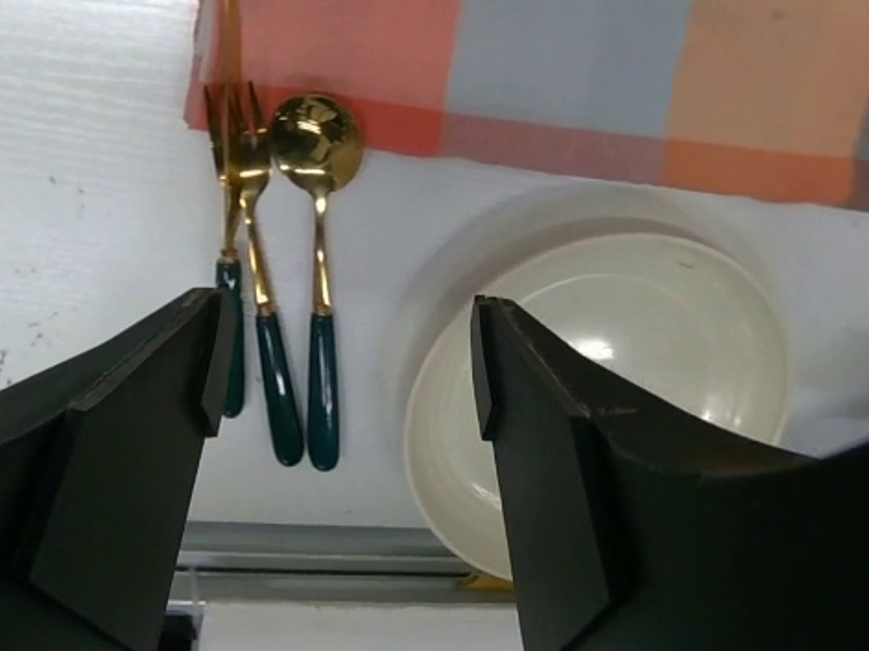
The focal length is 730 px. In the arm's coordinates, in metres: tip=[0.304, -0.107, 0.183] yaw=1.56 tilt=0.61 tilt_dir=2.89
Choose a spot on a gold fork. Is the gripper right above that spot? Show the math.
Gold fork: pixel (248, 122)
Going straight down, the gripper lands at: (302, 163)
Gap right in the picture ≈ -0.021 m
Gap up in the picture ≈ 0.016 m
Picture right, in the arm's axes = (cos(yaw), sin(yaw)) = (cos(1.56), sin(1.56)) = (0.011, 1.000)
Picture up, in the arm's axes = (-sin(yaw), cos(yaw)) = (-1.000, 0.011)
Move = gap right * picture right + gap up * picture up = -0.021 * (0.011, 1.000) + 0.016 * (-1.000, 0.011) = (-0.016, -0.021) m
New position = tip + move = (0.304, -0.107) + (-0.016, -0.021) = (0.288, -0.128) m
Distance to move = sqrt((-0.016)^2 + (-0.021)^2) = 0.026 m
Lined up (within 0.02 m)? 0.026 >= 0.02, so no
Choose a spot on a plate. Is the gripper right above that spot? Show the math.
Plate: pixel (657, 307)
Going straight down, the gripper lands at: (302, 163)
Gap right in the picture ≈ 0.176 m
Gap up in the picture ≈ -0.080 m
Picture right, in the arm's axes = (cos(yaw), sin(yaw)) = (cos(1.56), sin(1.56)) = (0.011, 1.000)
Picture up, in the arm's axes = (-sin(yaw), cos(yaw)) = (-1.000, 0.011)
Move = gap right * picture right + gap up * picture up = 0.176 * (0.011, 1.000) + (-0.080) * (-1.000, 0.011) = (0.082, 0.175) m
New position = tip + move = (0.304, -0.107) + (0.082, 0.175) = (0.386, 0.068) m
Distance to move = sqrt(0.082^2 + 0.175^2) = 0.193 m
Lined up (within 0.02 m)? 0.193 >= 0.02, so no
